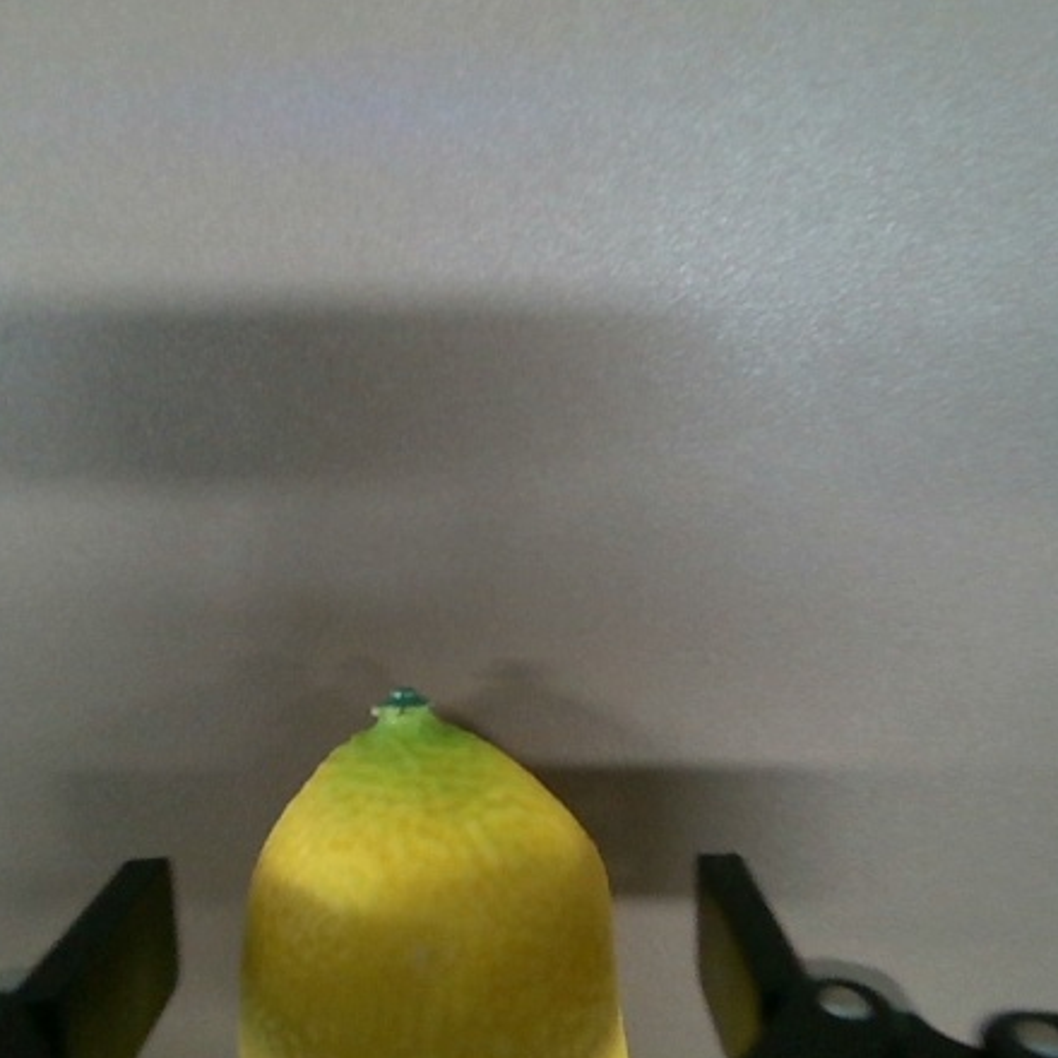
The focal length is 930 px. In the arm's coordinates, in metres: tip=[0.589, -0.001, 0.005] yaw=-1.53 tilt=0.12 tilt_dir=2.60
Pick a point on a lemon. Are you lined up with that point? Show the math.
Lemon: pixel (426, 950)
Going straight down, the gripper lands at: (437, 873)
Error right in the image ≈ 0.004 m
Error up in the image ≈ 0.013 m, ignoring height (the point only appears below the landing spot because of the viewpoint)
Image right, in the arm's axes = (cos(yaw), sin(yaw)) = (cos(-1.53), sin(-1.53)) = (0.041, -0.999)
Image up, in the arm's axes = (-sin(yaw), cos(yaw)) = (0.999, 0.041)
Move = error right · image right + error up · image up = 0.004 · (0.041, -0.999) + 0.013 · (0.999, 0.041) = (0.013, -0.003) m
Target = tip + move = (0.589, -0.001) + (0.013, -0.003) = (0.602, -0.004) m
Length of the move = √(0.013² + (-0.003)²) = 0.013 m
Lined up (within 0.02 m)? 0.013 < 0.02, so yes
